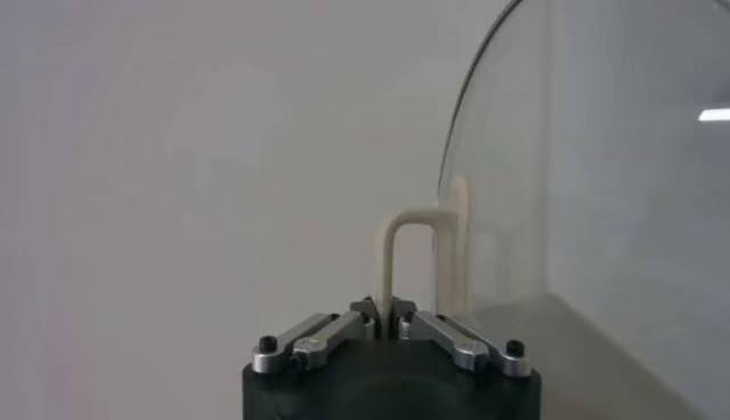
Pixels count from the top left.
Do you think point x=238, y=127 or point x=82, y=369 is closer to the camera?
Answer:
point x=238, y=127
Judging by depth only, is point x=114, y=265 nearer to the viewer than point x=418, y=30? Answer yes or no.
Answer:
No.
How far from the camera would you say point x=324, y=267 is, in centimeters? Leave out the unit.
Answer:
60.7
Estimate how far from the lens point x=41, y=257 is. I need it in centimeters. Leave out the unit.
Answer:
61.4
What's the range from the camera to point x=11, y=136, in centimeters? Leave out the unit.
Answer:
56.1
